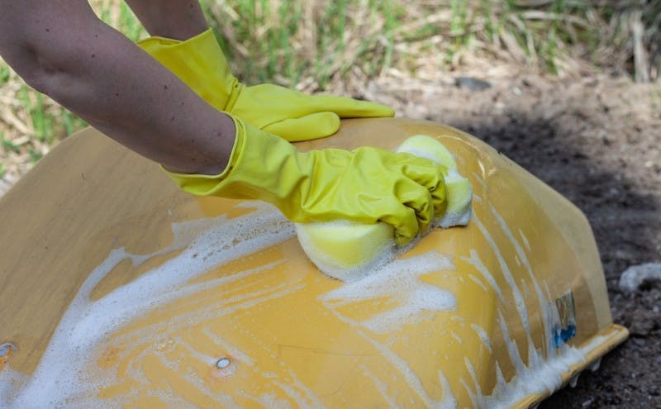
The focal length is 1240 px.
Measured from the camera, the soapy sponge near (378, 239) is 102.4 centimeters away.
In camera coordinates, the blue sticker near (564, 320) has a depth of 112.8 centimeters.
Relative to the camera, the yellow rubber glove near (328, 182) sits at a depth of 104.2 centimeters.
